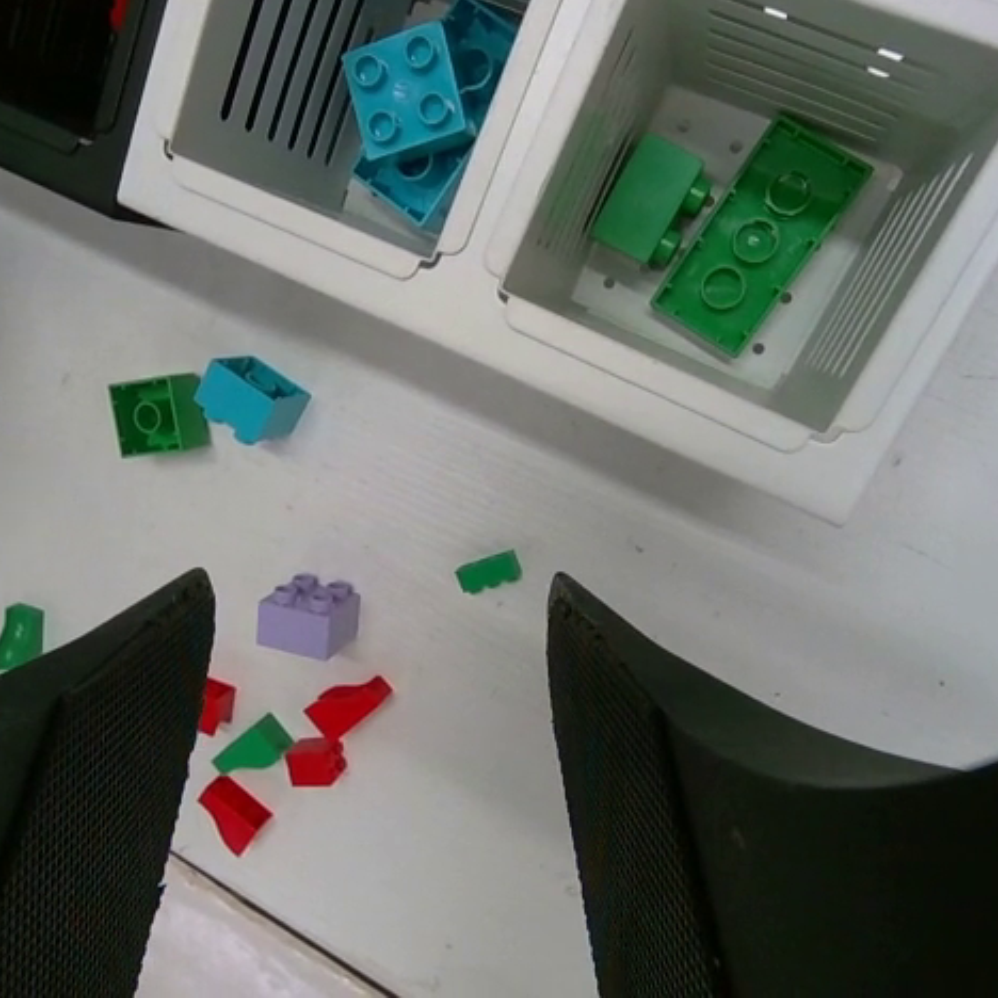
(1) How far off are the gripper fingertips from the small red plastic brick seen at column 237, row 815? Tell me briefly.
Solution: roughly 27.9 cm
(2) If the jaws kept going straight ahead, would they pass within 2.2 cm of the white slotted plastic bin seen at column 263, row 133? (yes/no)
Solution: No
(3) Which way should the end effector shift to line up with the green brick seen at column 798, row 182, left or right? Tell me briefly.
Solution: The green brick seen at column 798, row 182? right.
(4) Determine if the end effector, advanced 40 cm along its pointing direction, would still be short of the green brick seen at column 798, row 182. (yes/no)
Solution: No
